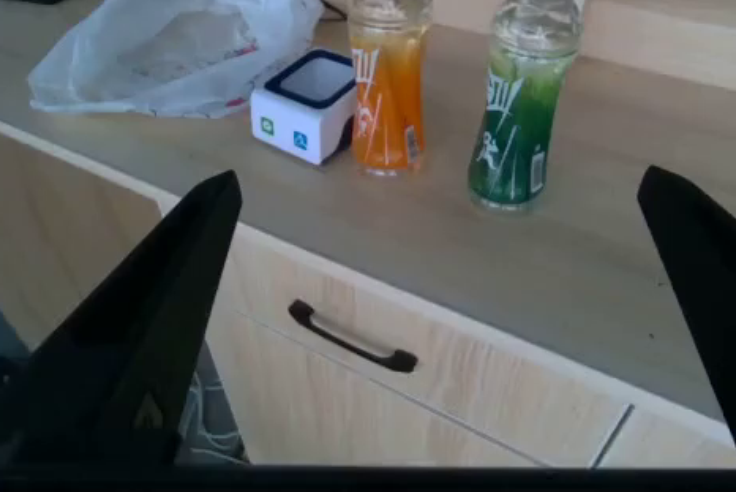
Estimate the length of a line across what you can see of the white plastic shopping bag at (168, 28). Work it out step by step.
Physical span: about 30.1 cm
Edges: (75, 25), (313, 35)
Span in pixels = sqrt((313 - 75)^2 + (35 - 25)^2) = 238 px
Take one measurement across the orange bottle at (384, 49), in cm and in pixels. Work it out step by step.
Physical span: about 6.0 cm
Edges: (351, 49), (424, 49)
Span in pixels = 424 - 351 = 73 px
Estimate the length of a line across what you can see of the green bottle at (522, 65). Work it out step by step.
Physical span: about 5.7 cm
Edges: (490, 60), (565, 72)
Span in pixels = sqrt((565 - 490)^2 + (72 - 60)^2) = 76 px
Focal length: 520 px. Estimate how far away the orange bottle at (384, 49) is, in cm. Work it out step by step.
Depth = focal length * physical span / span in pixels = 520 * 6.0 / 73 = 42.7 cm
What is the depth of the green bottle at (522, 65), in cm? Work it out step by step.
Depth = focal length * physical span / span in pixels = 520 * 5.7 / 76 = 39.0 cm
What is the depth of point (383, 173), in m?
0.499
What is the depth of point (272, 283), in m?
0.495
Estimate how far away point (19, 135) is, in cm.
58.6
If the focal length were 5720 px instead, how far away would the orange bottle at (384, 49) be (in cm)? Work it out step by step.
Depth = focal length * physical span / span in pixels = 5720 * 6.0 / 73 = 470.1 cm
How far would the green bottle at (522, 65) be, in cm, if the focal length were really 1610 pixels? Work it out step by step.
Depth = focal length * physical span / span in pixels = 1610 * 5.7 / 76 = 120.8 cm
